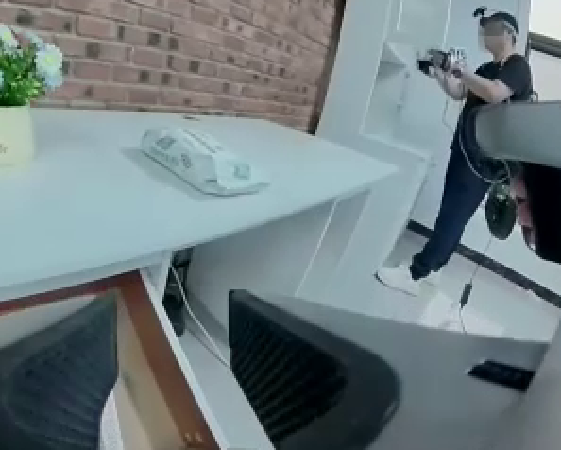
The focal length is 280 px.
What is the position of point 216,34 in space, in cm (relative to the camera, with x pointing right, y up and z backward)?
(-18.2, 65.5, -84.1)

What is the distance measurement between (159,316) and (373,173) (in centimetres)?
66.2

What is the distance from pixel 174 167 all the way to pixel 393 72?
2127mm

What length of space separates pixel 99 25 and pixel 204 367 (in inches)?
43.45

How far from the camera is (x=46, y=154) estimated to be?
301 millimetres

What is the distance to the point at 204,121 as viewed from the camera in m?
0.841

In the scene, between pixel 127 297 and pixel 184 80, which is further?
pixel 184 80

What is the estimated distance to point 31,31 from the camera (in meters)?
0.373

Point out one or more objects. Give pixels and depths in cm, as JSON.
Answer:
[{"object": "drawer", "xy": [161, 398], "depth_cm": 36.9}]

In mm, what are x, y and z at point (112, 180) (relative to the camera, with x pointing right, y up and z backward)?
(-202, 49, -304)

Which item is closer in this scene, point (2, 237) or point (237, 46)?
point (2, 237)

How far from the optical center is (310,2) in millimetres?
1197

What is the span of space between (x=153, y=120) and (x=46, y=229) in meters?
0.602

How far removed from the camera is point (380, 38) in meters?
1.333

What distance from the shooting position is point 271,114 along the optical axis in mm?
1336

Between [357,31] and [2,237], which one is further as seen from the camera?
[357,31]

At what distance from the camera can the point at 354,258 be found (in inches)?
68.82

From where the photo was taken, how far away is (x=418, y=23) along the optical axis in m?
1.277
